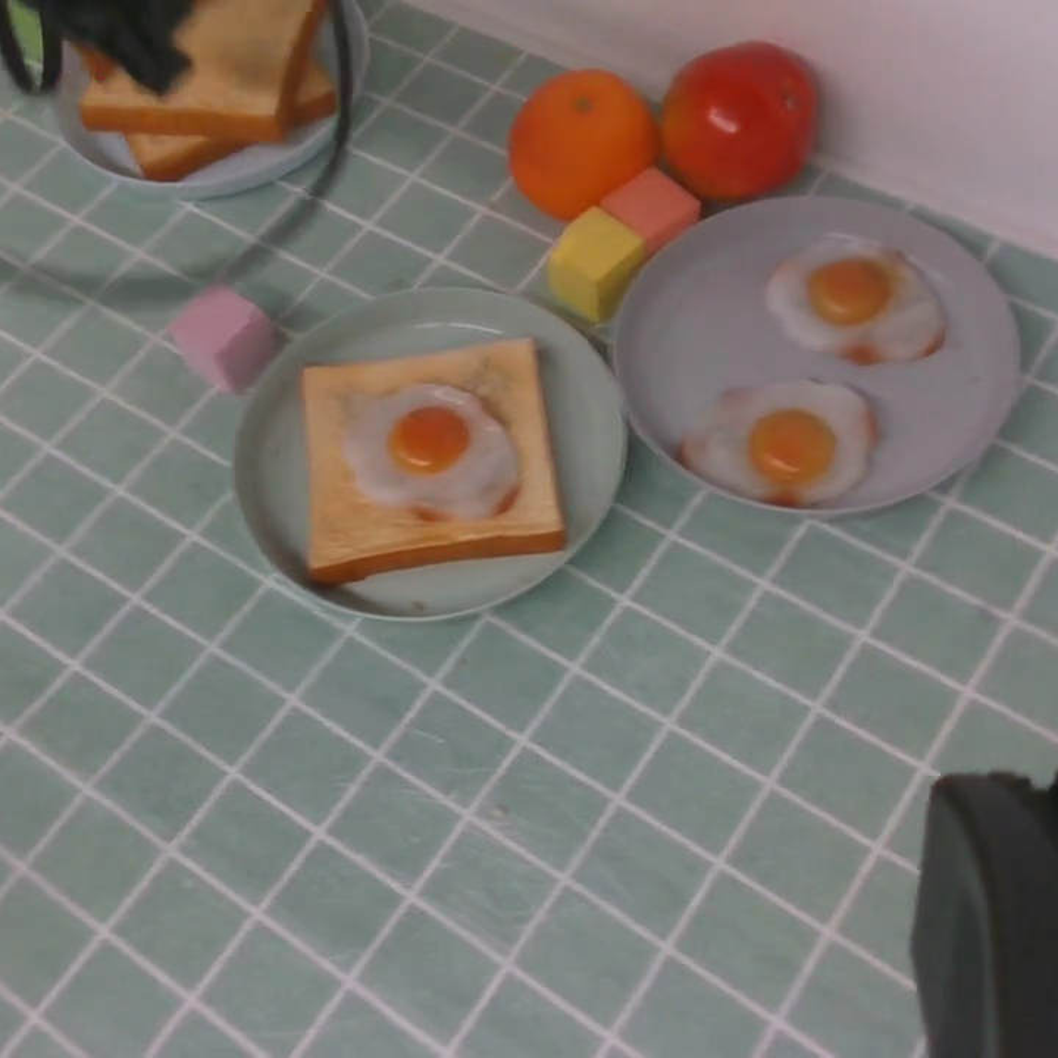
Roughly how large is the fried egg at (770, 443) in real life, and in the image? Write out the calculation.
Real span: about 8.8 cm
Edges: (682, 443), (873, 443)
Span in the image = 873 - 682 = 191 px
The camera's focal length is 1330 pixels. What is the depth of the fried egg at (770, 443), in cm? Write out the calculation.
Distance = focal length * real span / span in the image = 1330 * 8.8 / 191 = 61.3 cm
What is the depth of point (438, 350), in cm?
67.8
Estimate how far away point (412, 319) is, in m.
0.684
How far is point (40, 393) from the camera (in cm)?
69.6
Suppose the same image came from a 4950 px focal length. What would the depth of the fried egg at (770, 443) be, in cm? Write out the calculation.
Distance = focal length * real span / span in the image = 4950 * 8.8 / 191 = 228.1 cm
